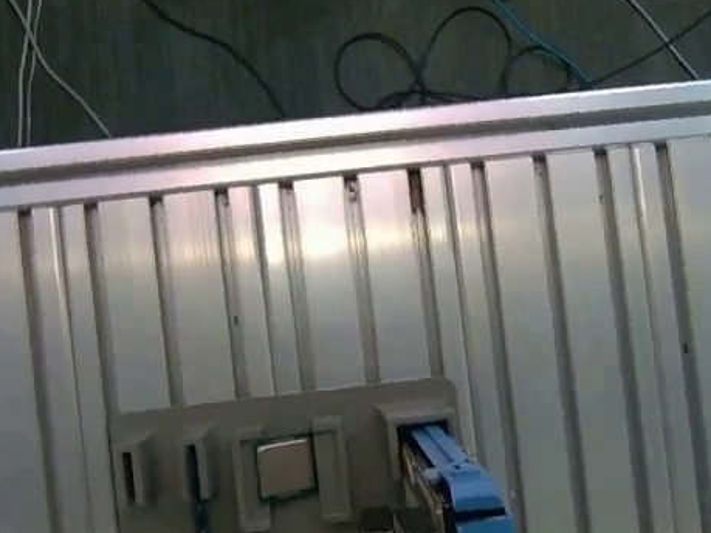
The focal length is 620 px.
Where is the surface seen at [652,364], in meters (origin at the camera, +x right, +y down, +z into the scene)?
(0.188, 0.062, 0.385)

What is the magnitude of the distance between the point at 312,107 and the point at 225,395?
0.953 metres

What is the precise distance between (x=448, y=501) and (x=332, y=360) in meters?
0.164

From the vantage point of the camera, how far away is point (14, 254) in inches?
14.65

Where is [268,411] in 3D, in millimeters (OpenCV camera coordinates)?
(-51, 86, 362)

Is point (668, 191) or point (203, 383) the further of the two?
point (668, 191)

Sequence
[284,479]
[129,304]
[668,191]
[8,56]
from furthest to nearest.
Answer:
1. [8,56]
2. [668,191]
3. [129,304]
4. [284,479]

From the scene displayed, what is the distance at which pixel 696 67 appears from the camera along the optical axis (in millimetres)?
1298

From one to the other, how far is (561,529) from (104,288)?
1.049 feet

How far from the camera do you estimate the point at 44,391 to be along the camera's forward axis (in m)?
0.369

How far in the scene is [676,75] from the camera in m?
1.288

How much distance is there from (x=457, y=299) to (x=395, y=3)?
3.422 ft

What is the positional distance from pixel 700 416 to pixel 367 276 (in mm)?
231

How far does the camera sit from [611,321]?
38.6 centimetres

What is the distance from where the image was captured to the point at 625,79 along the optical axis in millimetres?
1283

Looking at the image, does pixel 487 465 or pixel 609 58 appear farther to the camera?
pixel 609 58

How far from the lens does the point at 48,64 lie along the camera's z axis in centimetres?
122.7

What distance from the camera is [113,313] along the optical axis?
37.2cm

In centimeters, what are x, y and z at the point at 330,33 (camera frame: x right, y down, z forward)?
(-5.0, -46.6, 125.5)

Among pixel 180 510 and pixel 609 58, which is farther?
pixel 609 58

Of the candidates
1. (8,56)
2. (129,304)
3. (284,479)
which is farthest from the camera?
(8,56)

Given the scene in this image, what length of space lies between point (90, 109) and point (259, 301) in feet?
3.335

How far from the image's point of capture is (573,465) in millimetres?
380
